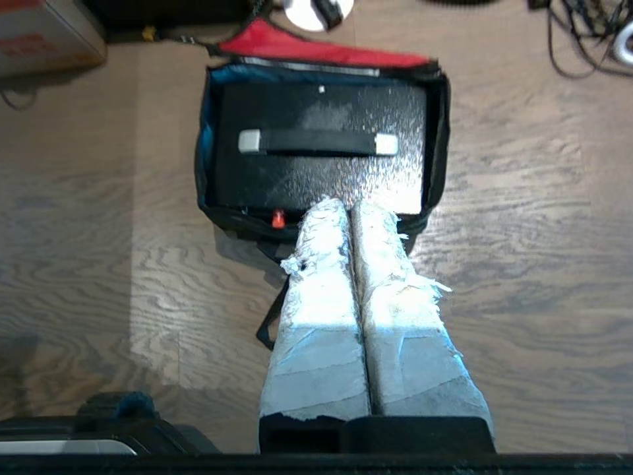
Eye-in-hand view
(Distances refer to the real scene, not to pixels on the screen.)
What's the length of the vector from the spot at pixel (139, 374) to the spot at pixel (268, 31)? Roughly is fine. 0.58 m
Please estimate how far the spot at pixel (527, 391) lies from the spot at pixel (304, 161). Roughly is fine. 0.44 m
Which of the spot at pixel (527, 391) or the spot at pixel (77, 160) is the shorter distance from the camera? The spot at pixel (527, 391)
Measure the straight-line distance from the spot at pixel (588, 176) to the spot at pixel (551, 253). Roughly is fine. 0.13 m
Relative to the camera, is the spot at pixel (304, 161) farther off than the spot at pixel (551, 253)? No
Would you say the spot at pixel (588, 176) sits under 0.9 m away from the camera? Yes
